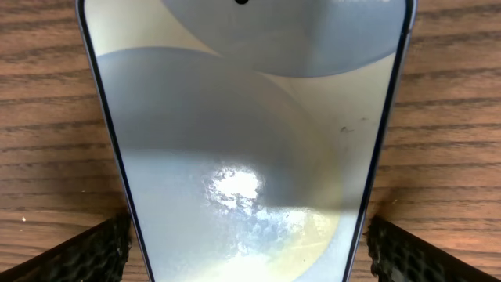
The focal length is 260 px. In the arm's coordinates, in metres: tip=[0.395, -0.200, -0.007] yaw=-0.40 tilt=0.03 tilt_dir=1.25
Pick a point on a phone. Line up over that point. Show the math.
Phone: pixel (246, 84)
Going straight down, the gripper lands at: (248, 231)
Offset right in the picture ≈ -0.001 m
Offset up in the picture ≈ 0.055 m
Picture right, in the arm's axes = (cos(yaw), sin(yaw)) = (cos(-0.40), sin(-0.40)) = (0.921, -0.389)
Picture up, in the arm's axes = (-sin(yaw), cos(yaw)) = (0.389, 0.921)
Move = offset right × picture right + offset up × picture up = -0.001 × (0.921, -0.389) + 0.055 × (0.389, 0.921) = (0.020, 0.051) m
Goal = tip + move = (0.395, -0.200) + (0.020, 0.051) = (0.415, -0.149) m
Length of the move = √(0.020² + 0.051²) = 0.055 m
Already lined up (within 0.02 m)? 0.055 ≥ 0.02, so no
